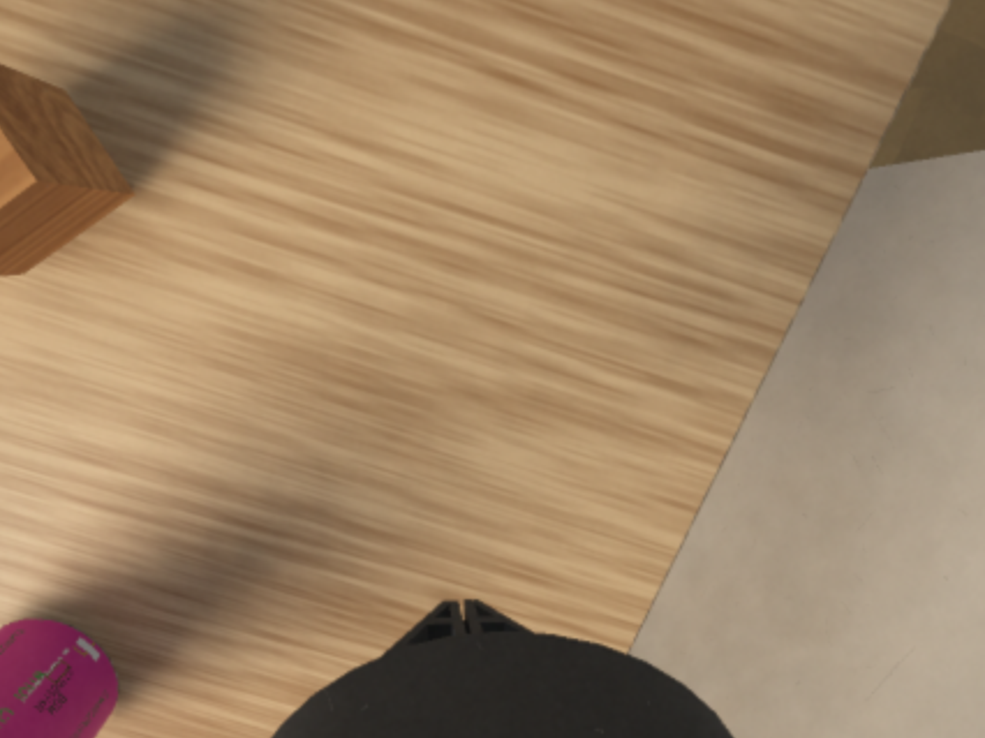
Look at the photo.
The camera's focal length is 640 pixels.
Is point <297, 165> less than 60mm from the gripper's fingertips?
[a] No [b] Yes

[a]

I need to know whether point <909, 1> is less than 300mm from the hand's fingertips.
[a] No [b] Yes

[b]

